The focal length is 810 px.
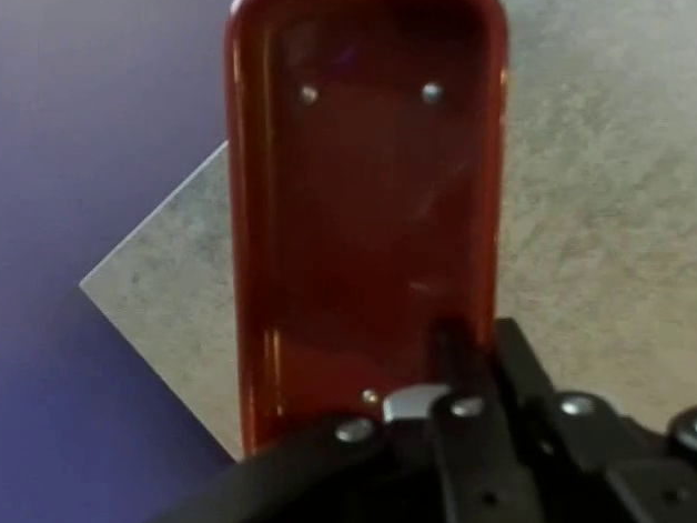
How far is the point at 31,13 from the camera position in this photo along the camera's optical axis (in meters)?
0.263

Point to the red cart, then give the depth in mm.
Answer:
(367, 201), 162 mm

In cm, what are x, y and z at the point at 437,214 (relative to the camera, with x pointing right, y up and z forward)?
(1.8, 0.9, 16.2)

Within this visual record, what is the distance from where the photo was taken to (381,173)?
16.0 centimetres

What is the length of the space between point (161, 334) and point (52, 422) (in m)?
0.068

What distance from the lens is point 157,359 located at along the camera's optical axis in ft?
0.930

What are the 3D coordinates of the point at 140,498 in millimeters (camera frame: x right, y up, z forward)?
(-80, -91, 308)

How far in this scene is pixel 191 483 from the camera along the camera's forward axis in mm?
304

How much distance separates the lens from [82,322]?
29.6 cm

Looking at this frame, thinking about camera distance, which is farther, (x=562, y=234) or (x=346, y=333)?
(x=562, y=234)

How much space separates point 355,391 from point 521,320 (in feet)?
0.292

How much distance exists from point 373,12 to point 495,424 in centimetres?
7.8

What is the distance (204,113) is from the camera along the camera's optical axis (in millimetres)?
261

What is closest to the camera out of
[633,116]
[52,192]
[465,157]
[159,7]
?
[465,157]

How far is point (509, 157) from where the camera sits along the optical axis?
235mm

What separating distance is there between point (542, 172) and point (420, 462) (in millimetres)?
135

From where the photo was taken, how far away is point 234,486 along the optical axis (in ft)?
0.348

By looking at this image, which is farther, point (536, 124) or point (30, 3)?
point (30, 3)
